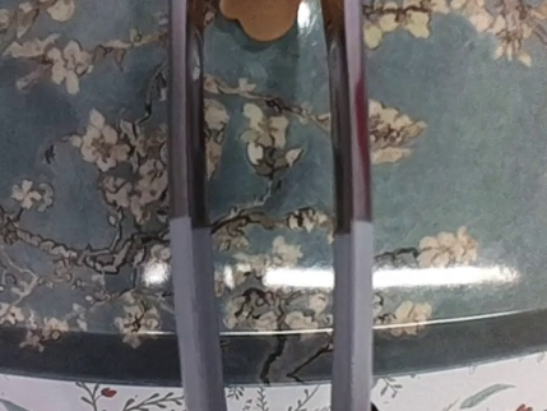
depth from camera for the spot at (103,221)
13.6 cm

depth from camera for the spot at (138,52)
12.2 cm

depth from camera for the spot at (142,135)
12.9 cm

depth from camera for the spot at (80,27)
11.7 cm

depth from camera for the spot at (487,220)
14.9 cm

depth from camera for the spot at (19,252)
13.7 cm

